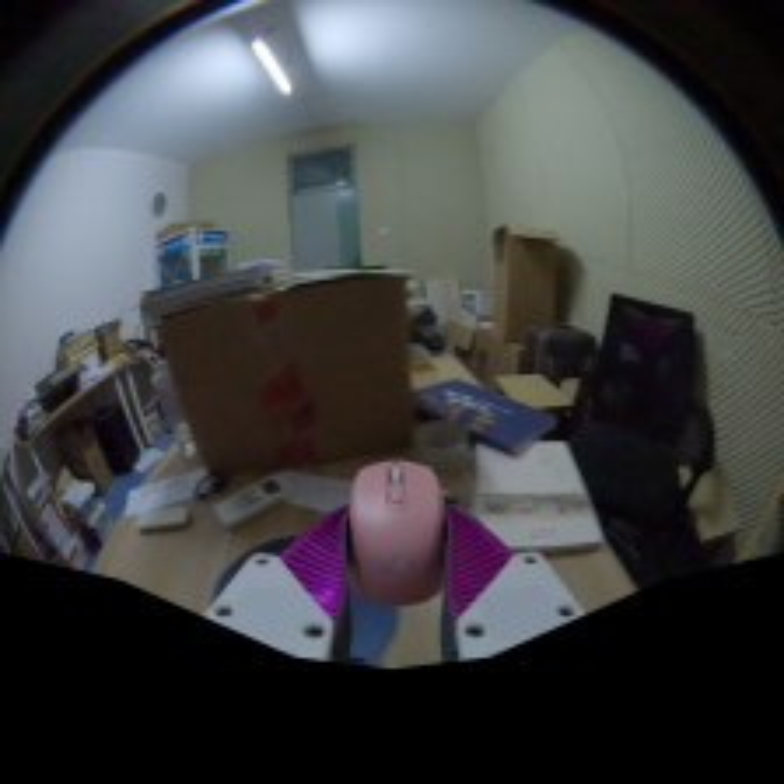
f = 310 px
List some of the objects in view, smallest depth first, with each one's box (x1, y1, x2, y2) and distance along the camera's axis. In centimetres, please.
1. small white plastic device: [136, 508, 189, 532]; 38.0 cm
2. white remote control: [214, 476, 290, 528]; 43.7 cm
3. white paper sheet: [126, 469, 206, 514]; 45.0 cm
4. large cardboard box: [161, 273, 413, 476]; 46.5 cm
5. white paper sheet: [280, 472, 354, 511]; 46.8 cm
6. dark blue book: [413, 382, 556, 455]; 56.0 cm
7. large cardboard box: [494, 228, 560, 343]; 176.2 cm
8. white box: [462, 287, 494, 315]; 310.4 cm

